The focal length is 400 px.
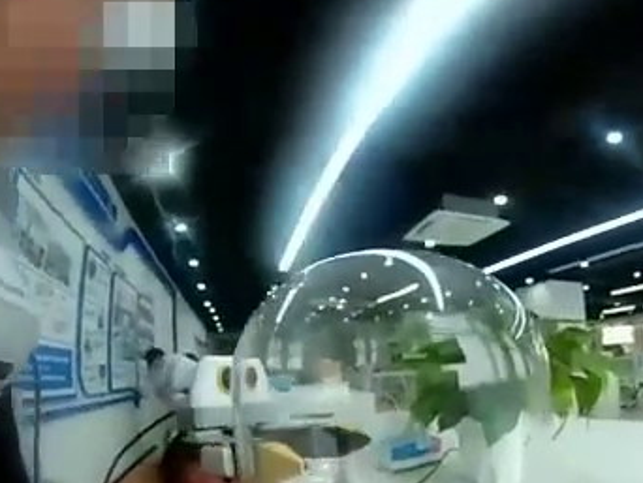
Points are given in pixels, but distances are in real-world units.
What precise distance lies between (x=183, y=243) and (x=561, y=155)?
4.419 m

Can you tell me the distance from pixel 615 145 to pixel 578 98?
0.706 metres

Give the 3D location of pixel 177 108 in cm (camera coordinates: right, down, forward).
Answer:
(-119.3, -108.9, 293.2)

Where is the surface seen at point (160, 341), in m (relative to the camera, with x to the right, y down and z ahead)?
(-2.393, 1.265, 5.344)

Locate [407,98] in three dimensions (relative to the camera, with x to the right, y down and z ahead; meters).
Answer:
(0.557, -1.070, 2.776)

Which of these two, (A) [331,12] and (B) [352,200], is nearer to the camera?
(A) [331,12]

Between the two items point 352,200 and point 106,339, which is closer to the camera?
point 106,339

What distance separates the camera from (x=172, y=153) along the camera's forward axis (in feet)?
11.347

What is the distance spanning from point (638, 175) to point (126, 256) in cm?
513.5

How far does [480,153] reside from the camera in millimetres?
3199

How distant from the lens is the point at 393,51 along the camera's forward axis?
91.14 inches

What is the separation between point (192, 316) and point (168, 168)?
138.72 inches

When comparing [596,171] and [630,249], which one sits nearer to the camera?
[596,171]

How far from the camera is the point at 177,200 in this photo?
4.186 metres

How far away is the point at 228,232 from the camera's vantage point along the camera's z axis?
4.773m

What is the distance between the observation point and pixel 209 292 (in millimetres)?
6417

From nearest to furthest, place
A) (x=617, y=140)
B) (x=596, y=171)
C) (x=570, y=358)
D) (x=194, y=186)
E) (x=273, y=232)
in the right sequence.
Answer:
(x=570, y=358), (x=617, y=140), (x=596, y=171), (x=194, y=186), (x=273, y=232)

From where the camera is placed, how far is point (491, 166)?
3.325 m

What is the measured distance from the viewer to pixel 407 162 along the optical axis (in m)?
3.476

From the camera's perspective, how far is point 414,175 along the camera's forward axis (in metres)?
3.629

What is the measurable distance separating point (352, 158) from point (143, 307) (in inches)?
119.80

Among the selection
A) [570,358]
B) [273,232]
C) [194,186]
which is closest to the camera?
[570,358]

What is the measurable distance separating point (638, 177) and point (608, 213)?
71.8cm
